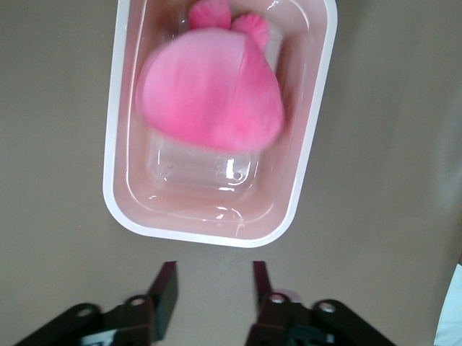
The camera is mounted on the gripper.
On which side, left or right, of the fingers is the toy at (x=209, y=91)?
For the toy at (x=209, y=91), it's left.
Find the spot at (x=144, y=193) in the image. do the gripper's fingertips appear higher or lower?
The gripper's fingertips are lower in the image.
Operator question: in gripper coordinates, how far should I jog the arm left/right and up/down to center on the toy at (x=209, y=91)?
The gripper should go 1.3 cm to the left and 13.4 cm up.
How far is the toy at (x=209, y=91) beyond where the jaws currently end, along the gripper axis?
About 16.3 cm, forward only.
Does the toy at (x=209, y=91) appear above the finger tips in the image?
Yes.
